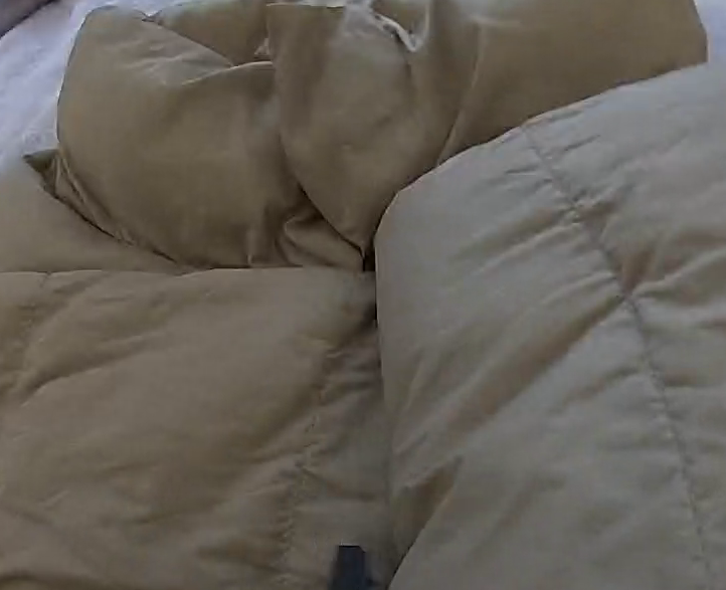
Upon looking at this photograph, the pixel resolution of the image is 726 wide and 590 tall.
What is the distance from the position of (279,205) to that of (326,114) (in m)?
0.024

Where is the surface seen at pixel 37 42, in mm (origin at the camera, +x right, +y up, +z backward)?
(-248, 205, -405)

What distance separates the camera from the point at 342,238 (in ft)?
0.457

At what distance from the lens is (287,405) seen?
10.6cm

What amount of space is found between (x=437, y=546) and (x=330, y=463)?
27 millimetres

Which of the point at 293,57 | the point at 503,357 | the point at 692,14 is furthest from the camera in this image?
the point at 293,57

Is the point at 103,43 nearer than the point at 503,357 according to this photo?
No

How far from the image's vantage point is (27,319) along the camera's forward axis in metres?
0.140

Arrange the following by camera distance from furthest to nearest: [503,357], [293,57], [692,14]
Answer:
[293,57] → [692,14] → [503,357]

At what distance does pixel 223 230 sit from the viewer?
14.4 centimetres

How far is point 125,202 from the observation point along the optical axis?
154 millimetres

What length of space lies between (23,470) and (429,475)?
83 mm

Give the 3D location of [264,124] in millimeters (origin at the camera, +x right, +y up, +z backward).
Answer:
(-23, 42, -145)

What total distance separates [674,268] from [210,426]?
80mm

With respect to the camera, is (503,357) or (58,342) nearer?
(503,357)

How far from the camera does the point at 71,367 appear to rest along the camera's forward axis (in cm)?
12.5

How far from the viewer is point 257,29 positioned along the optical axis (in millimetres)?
160

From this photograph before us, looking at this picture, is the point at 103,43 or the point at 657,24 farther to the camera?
the point at 103,43

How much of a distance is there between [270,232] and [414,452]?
0.070 meters

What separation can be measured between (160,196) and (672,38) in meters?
0.124

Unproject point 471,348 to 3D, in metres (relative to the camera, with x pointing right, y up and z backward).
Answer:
(0.017, -0.008, -0.094)

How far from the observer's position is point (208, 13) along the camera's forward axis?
0.542 feet

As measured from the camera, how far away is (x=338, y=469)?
9.9 centimetres
